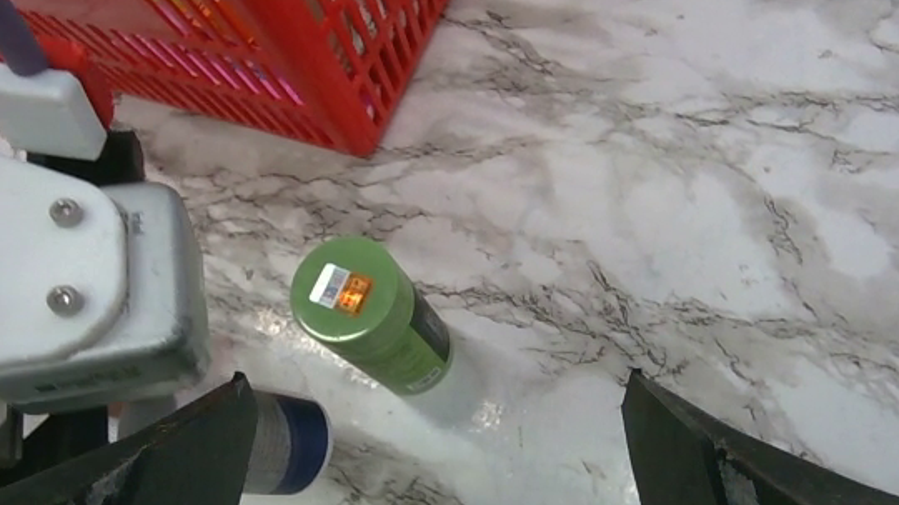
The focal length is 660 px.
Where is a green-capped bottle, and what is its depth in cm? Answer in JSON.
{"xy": [353, 299], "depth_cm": 27.6}
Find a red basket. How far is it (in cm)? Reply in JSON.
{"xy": [277, 20], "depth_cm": 28.6}
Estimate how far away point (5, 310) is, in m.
0.121
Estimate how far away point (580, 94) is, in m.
0.410
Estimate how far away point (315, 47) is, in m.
0.315
